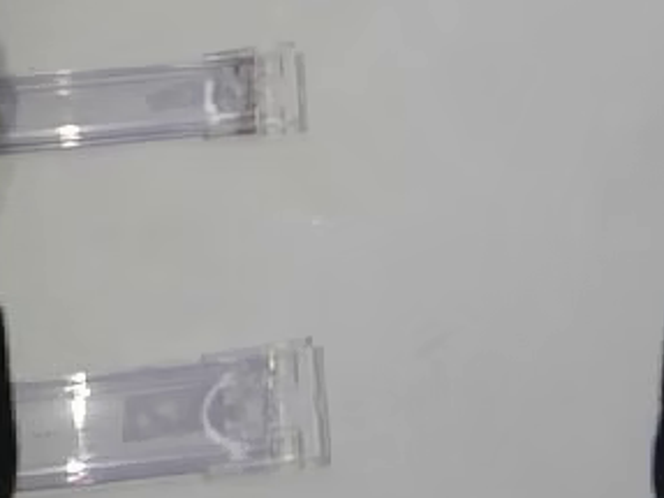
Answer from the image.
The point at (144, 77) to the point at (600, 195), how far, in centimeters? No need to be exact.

18

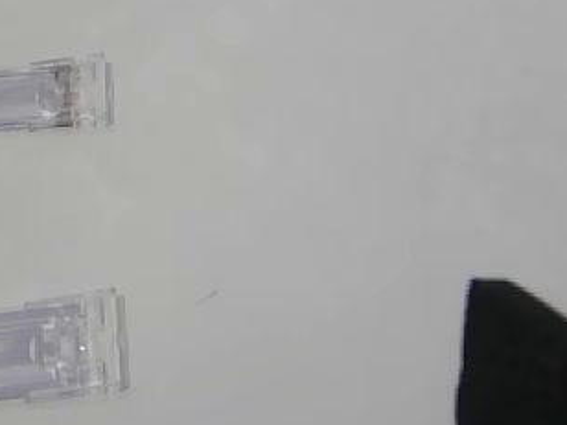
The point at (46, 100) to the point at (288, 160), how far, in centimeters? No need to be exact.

12

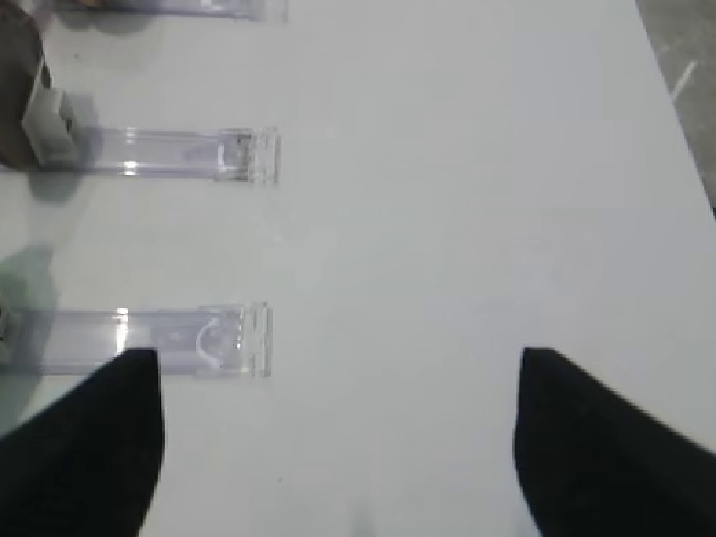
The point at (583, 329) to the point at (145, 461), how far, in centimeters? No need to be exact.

31

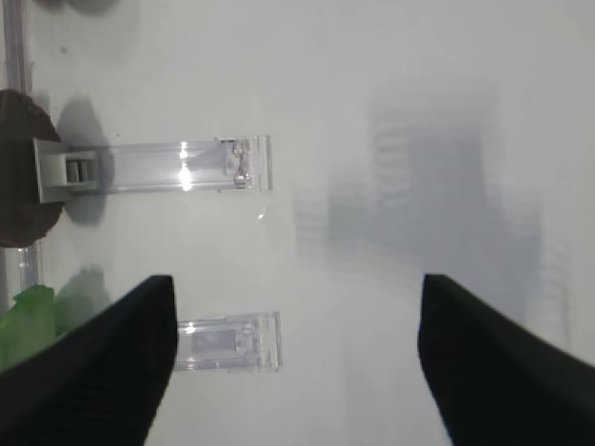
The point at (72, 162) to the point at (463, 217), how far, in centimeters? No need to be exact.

26

